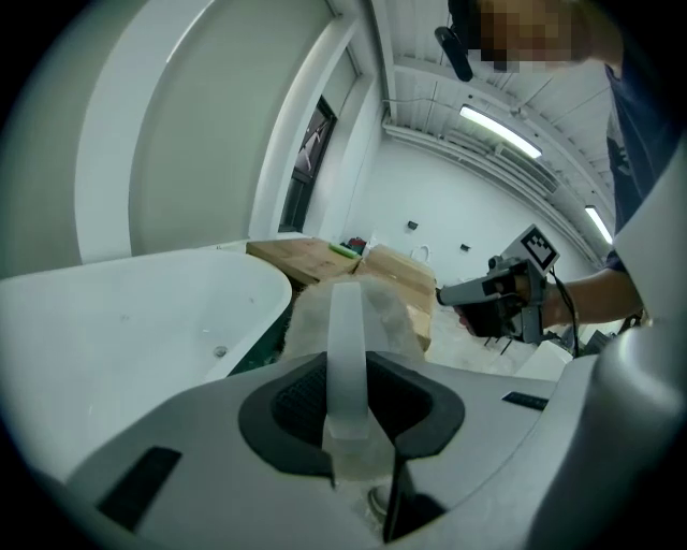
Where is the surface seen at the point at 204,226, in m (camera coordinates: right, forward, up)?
(-0.766, 0.694, 0.264)

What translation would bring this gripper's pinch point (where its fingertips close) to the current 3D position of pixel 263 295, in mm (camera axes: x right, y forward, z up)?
(-370, 552, -39)

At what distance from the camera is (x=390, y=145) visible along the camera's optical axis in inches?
97.07

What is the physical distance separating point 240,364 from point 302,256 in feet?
2.138

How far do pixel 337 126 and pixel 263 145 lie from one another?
3.531 feet

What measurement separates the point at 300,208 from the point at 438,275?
2.786m

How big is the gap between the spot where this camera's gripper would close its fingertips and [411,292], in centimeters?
99.8

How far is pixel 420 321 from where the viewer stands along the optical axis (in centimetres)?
80.8

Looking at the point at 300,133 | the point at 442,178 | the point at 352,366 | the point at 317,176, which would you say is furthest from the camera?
the point at 442,178

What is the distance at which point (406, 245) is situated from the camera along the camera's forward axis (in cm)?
297.2

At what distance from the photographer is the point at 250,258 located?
0.698 meters

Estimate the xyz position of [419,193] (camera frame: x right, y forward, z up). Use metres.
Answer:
(1.337, 2.648, 1.488)

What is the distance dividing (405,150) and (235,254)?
323.0cm

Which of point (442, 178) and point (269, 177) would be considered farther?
point (442, 178)

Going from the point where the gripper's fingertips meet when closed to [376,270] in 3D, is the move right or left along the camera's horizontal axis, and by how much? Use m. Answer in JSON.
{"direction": "right", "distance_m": 0.196}

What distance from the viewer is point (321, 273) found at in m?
0.728

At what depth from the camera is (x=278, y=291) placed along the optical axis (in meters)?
0.587

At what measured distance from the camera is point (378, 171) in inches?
104.53

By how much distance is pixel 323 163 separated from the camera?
154.9 centimetres

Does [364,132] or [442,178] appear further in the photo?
[442,178]

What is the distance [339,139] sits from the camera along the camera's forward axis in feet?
4.709

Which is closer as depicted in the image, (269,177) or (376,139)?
(269,177)

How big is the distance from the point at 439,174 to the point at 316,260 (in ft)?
9.919

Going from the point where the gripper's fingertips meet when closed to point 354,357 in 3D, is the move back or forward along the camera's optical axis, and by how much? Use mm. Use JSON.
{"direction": "back", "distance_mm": 20}

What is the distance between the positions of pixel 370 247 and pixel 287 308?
7.593 ft

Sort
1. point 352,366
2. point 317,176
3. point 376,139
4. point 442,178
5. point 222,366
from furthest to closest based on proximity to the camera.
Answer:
point 442,178 → point 376,139 → point 317,176 → point 222,366 → point 352,366

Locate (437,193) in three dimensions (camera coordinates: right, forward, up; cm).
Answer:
(167.4, 257.1, 149.1)
